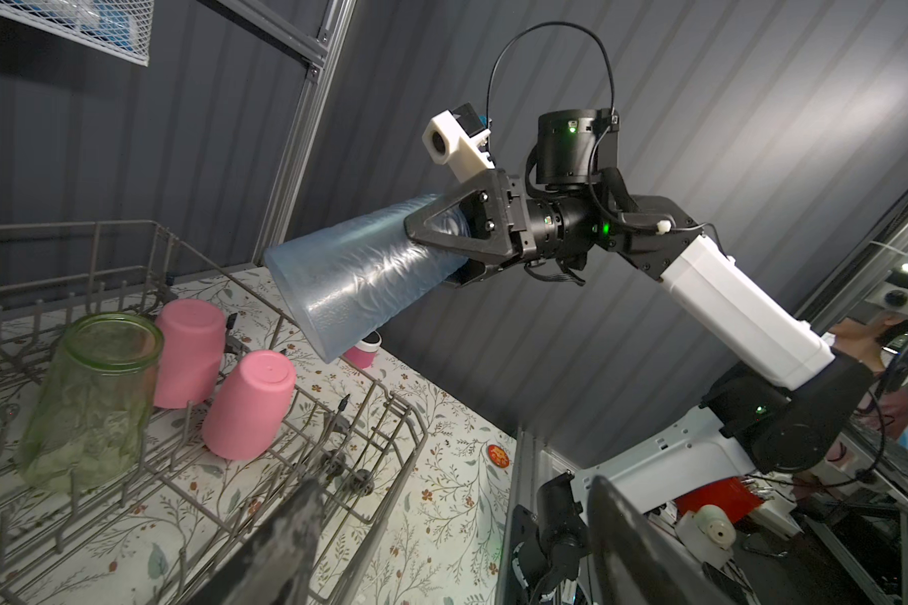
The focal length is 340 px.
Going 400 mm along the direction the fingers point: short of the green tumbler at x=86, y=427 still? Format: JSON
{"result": false}

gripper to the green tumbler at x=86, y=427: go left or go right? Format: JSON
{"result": "left"}

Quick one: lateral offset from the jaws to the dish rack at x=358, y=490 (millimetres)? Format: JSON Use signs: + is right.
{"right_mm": -126}

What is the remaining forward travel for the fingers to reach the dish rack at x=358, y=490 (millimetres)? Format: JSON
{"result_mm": 244}

